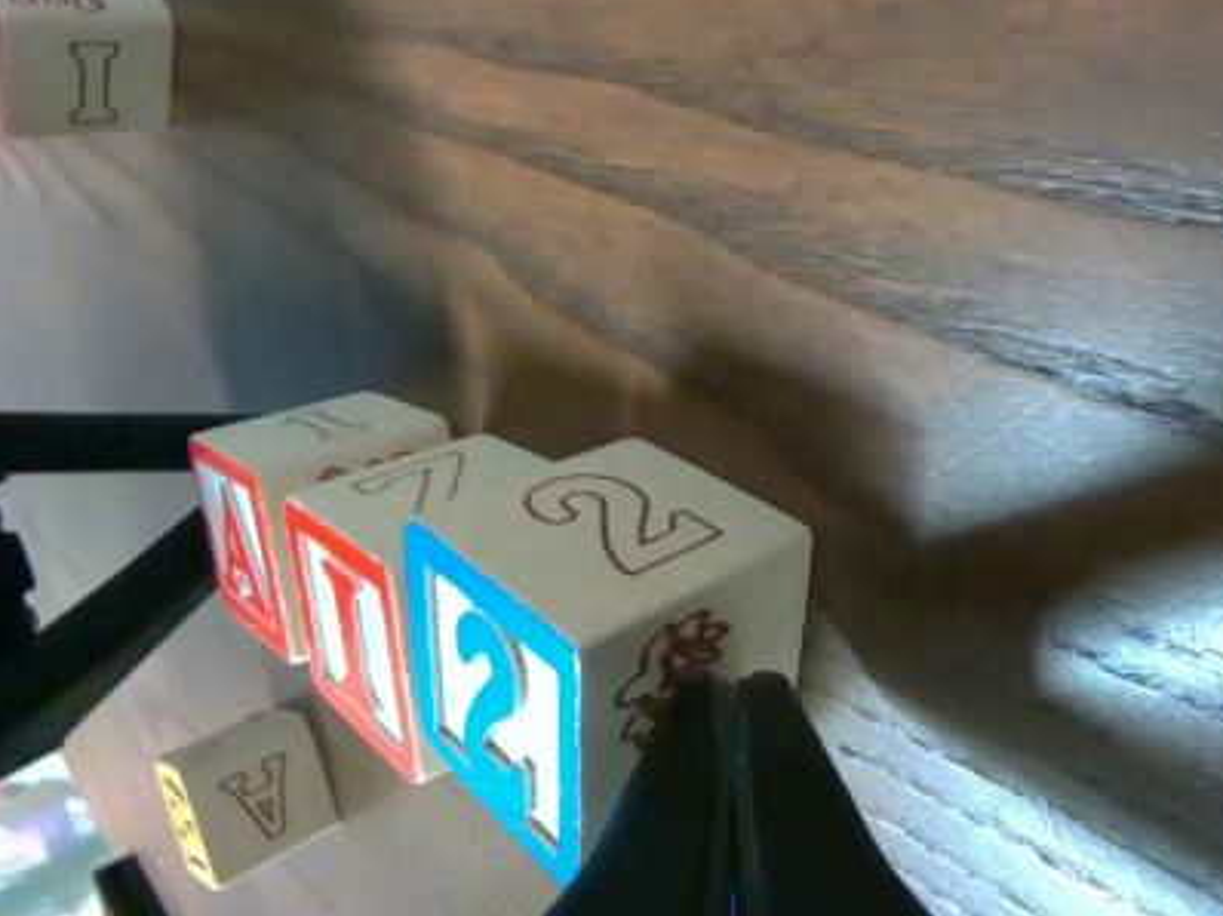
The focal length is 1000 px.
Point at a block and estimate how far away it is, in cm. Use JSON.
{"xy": [287, 450], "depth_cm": 14.1}
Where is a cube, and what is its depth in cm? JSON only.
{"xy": [247, 794], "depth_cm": 23.4}
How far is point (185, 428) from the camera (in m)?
0.17
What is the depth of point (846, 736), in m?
0.10
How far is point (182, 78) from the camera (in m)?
0.20
